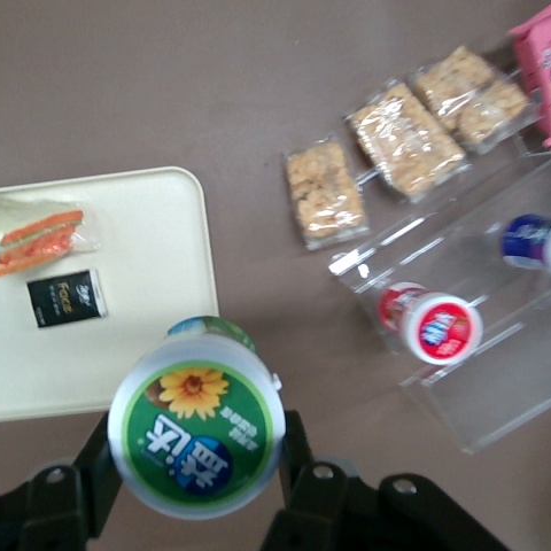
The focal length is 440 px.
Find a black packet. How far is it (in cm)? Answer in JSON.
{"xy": [68, 297], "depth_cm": 48.1}
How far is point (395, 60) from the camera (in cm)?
47.0
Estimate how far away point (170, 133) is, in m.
0.484
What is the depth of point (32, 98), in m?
0.481
